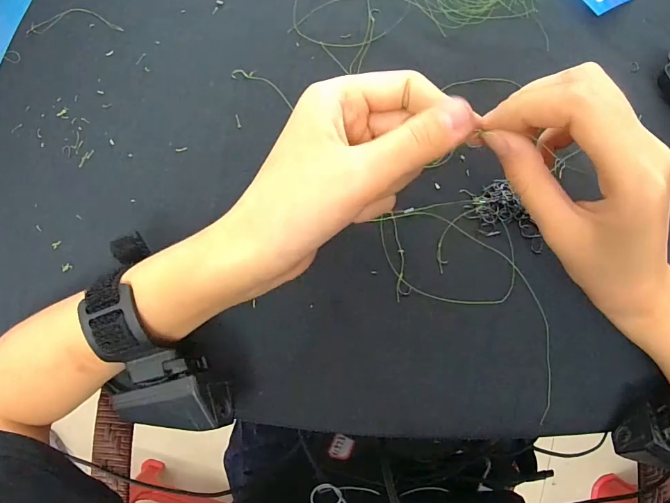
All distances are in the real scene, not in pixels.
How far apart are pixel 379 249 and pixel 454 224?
46 mm

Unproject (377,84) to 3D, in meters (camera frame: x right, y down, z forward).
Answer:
(0.018, -0.071, 0.170)

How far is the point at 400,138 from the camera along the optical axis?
0.501 feet

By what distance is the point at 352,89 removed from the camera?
169 millimetres

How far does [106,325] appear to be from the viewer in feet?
0.569

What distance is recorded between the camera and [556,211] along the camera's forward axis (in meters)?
0.155

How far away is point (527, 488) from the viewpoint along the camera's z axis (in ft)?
2.861

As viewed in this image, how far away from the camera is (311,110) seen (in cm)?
16.6

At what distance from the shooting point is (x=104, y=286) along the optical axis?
0.175 m

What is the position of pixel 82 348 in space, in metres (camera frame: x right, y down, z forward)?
(-0.128, 0.050, 0.185)

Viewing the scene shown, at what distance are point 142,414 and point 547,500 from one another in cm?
111.0

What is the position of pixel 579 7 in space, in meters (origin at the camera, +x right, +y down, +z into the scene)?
(0.196, -0.194, 0.257)

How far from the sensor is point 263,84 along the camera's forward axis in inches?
10.34

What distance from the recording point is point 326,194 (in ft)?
0.495
